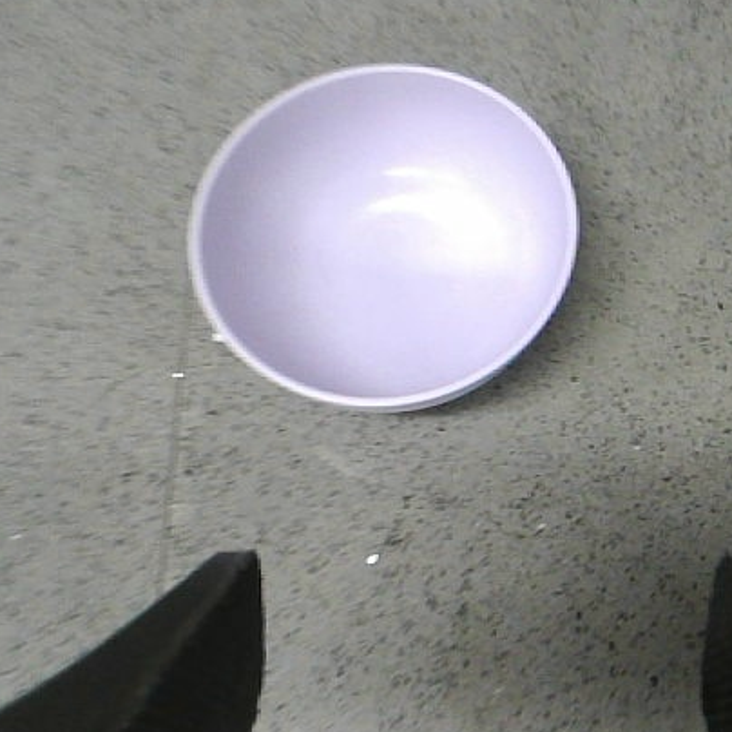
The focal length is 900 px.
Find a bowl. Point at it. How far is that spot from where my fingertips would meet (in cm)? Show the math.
Where the fingertips would meet: at (494, 619), depth ≈ 12.0 cm
Bowl: at (381, 241), depth ≈ 35.9 cm
Ahead = object depth − fingertip depth = 35.9 − 12.0 = 23.9 cm
Right of the fingertips ≈ -4.5 cm
Down from the fingertips ≈ -9.1 cm
Total distance = √(ahead² + right² + down²) = √(23.9² + (-4.5)² + (-9.1)²) = 26.0 cm
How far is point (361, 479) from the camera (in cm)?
33.8
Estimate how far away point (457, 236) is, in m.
0.356
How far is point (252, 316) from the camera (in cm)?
31.7
